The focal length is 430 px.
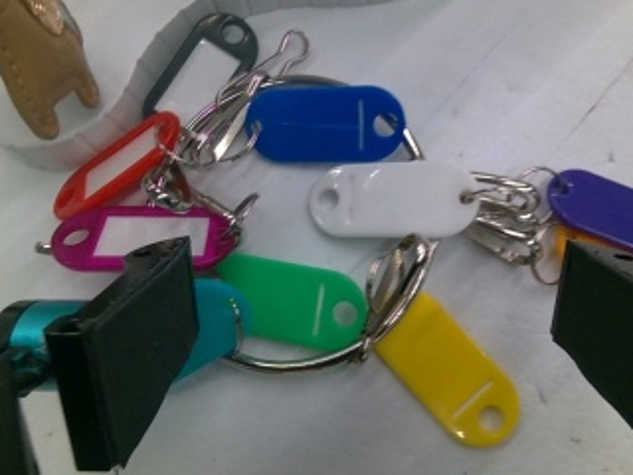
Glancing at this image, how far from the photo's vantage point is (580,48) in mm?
136

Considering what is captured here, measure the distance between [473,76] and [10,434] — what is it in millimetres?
143

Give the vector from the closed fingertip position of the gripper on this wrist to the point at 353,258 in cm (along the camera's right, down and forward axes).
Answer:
(-0.3, -0.1, 1.5)

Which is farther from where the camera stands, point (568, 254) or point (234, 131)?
point (234, 131)

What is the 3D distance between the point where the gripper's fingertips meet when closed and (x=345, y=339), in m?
0.022

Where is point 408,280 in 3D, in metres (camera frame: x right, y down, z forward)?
(0.025, 0.012, 0.117)

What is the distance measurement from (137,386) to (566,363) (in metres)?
0.110

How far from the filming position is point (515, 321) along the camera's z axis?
0.394ft

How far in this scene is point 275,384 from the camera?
122 millimetres

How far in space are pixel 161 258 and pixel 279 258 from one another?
0.051m

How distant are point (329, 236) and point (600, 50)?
0.353 ft

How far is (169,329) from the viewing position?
8.0cm

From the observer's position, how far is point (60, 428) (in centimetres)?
11.5

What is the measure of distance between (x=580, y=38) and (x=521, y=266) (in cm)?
8.0

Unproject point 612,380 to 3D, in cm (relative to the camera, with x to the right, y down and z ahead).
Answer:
(5.4, 2.6, 7.5)

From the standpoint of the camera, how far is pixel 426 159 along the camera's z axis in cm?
13.2

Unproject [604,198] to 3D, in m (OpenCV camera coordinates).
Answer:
(0.083, -0.011, 0.120)

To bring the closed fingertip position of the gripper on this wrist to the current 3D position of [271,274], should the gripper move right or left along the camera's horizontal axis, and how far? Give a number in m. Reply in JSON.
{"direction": "left", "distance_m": 0.026}

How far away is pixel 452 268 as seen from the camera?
0.409 ft

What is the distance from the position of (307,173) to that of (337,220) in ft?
0.062

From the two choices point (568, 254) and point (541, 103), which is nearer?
point (568, 254)

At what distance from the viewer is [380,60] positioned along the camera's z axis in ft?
0.462

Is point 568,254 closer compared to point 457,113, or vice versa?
point 568,254

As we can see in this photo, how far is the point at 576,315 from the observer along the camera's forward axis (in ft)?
0.281

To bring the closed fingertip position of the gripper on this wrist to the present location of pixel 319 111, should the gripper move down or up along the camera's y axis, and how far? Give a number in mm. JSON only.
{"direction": "up", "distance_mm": 44}
